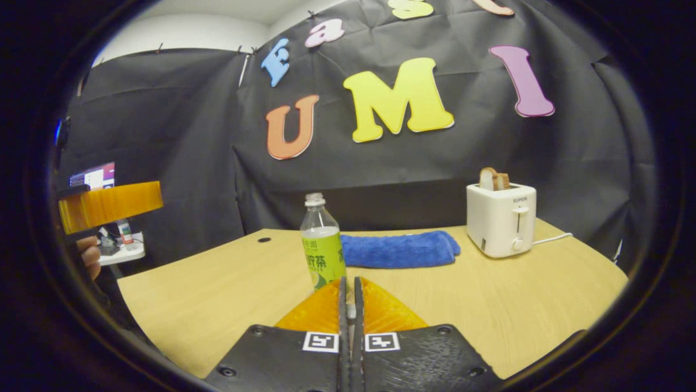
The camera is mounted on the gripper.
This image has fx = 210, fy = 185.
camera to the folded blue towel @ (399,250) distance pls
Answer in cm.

48.4

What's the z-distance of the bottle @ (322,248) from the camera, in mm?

288

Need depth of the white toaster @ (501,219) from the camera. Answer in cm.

32.1

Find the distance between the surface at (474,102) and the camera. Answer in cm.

46.7

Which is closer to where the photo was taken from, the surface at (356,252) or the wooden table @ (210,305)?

wooden table @ (210,305)

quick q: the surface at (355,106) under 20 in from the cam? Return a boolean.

false

